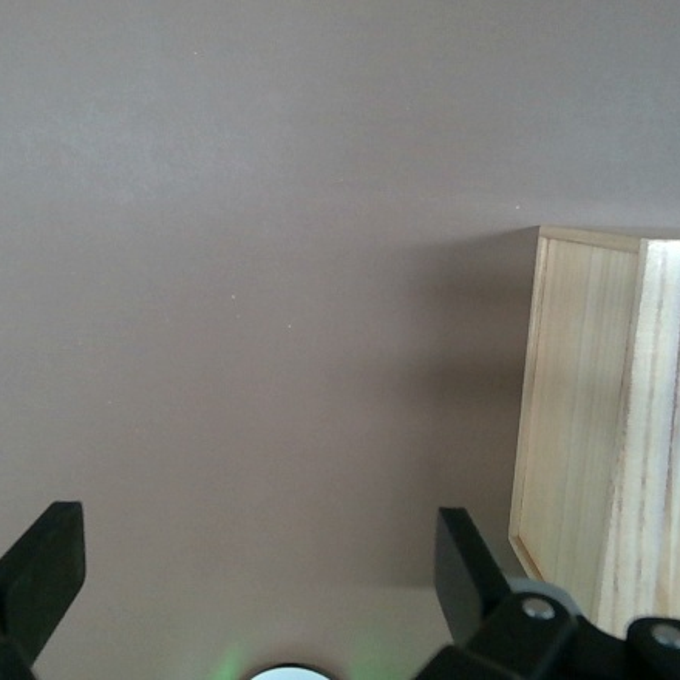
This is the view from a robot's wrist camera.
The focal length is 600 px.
The lateral correction needed for the box at (663,448) is to the right.
The axial distance from the jaws to the box at (663,448) is 250 mm.
